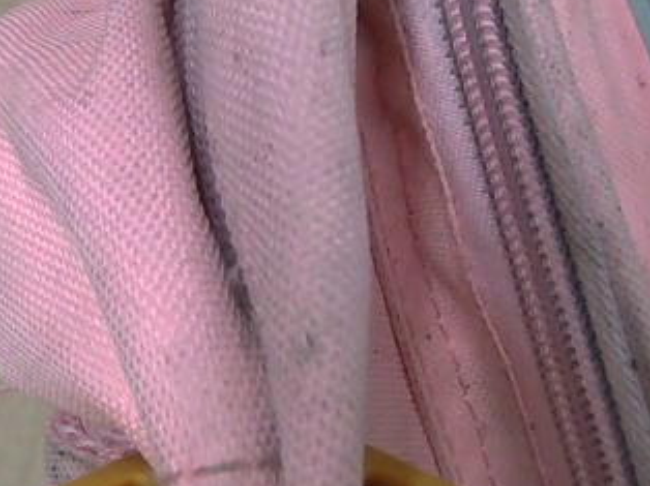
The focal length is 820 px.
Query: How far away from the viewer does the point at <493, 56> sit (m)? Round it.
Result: The depth is 0.10 m.
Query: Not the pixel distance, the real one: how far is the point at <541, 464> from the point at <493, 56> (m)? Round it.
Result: About 0.05 m.
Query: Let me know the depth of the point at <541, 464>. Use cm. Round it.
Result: It's about 11 cm away.
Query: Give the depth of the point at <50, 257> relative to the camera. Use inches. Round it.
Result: Close to 3 in.
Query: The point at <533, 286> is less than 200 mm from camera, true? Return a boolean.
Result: True
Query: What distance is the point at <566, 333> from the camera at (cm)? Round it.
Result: Looks like 10 cm.
